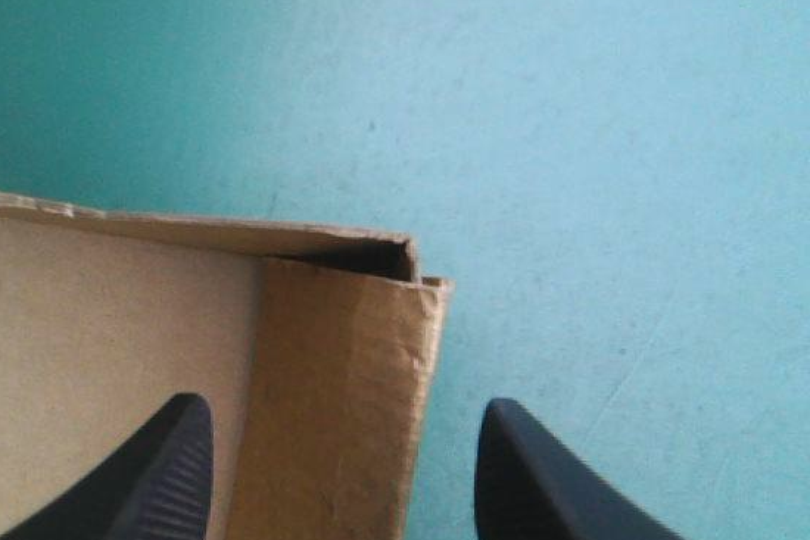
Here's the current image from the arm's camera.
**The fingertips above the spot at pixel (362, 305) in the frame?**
no

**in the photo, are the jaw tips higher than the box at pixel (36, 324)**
no

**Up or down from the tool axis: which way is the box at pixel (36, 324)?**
down

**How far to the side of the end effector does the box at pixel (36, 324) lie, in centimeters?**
9.9 left

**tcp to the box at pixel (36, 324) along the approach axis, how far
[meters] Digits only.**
0.110

